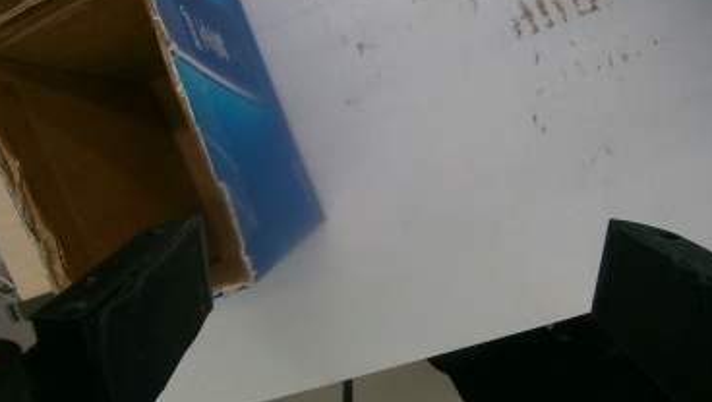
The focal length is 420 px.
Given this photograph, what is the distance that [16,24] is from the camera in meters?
0.189

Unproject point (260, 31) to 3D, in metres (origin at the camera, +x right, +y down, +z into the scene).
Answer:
(-0.075, -0.133, 0.330)

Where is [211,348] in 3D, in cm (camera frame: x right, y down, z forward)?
(-12.8, 13.2, 37.2)

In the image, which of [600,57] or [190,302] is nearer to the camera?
[190,302]

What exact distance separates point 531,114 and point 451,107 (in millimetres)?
60

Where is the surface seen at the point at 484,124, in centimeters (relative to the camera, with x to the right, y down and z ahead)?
(9.9, -5.9, 32.4)

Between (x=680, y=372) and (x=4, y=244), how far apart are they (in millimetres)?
511

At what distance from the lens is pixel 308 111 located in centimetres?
33.5

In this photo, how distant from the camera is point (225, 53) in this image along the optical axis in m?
0.244

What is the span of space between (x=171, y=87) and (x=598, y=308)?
342 mm

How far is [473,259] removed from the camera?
0.340 m

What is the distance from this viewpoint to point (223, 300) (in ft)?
1.196

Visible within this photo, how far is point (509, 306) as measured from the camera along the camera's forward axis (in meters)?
0.342

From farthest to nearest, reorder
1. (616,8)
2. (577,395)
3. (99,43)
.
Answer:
(577,395) → (616,8) → (99,43)

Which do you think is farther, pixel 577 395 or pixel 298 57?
pixel 577 395

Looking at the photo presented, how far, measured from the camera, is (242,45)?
0.289 meters

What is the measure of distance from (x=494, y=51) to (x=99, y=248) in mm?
294

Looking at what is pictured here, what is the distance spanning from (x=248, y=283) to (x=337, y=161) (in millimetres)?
172

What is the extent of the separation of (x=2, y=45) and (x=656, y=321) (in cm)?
27.4

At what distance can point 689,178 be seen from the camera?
0.315m

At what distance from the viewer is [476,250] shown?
33.8cm

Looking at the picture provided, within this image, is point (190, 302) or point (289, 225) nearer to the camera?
point (190, 302)

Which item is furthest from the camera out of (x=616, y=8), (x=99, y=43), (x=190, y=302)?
(x=616, y=8)
